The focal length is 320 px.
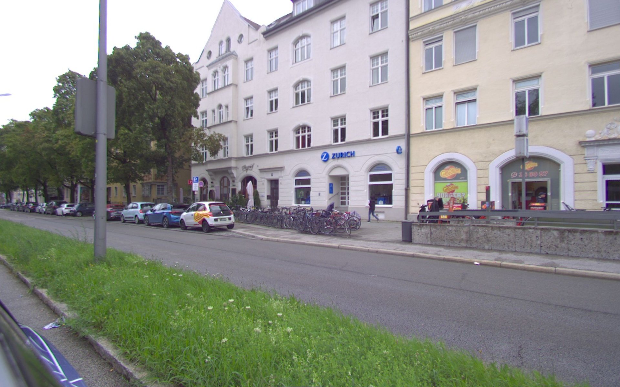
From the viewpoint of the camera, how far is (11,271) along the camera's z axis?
654 cm

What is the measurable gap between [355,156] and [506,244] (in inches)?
546

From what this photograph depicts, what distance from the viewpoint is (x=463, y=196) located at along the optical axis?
17872mm

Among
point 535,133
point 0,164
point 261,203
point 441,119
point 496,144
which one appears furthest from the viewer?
point 0,164

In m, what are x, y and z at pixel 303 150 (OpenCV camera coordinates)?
(-0.14, -3.21, 25.41)

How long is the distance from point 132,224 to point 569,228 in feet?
84.1

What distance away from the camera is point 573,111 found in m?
14.6

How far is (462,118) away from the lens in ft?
59.7

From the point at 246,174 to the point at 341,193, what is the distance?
9994 mm

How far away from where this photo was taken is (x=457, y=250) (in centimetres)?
948

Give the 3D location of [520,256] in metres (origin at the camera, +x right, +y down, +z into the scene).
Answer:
(5.65, 1.63, 8.46)

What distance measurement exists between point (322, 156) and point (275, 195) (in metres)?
7.33

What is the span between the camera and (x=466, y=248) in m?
9.71

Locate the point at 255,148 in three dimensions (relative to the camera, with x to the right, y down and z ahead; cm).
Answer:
(-449, -387, 2938)

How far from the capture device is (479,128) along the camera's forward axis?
56.4 ft

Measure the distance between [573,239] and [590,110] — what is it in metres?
9.60

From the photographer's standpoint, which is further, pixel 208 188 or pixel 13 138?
pixel 13 138

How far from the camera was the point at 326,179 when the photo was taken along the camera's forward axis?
78.8 ft

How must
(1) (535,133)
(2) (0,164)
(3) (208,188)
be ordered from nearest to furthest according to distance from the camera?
(1) (535,133) < (3) (208,188) < (2) (0,164)

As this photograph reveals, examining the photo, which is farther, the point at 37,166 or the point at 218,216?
the point at 37,166

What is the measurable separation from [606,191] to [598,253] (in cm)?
878

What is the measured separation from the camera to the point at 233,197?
91.6 ft
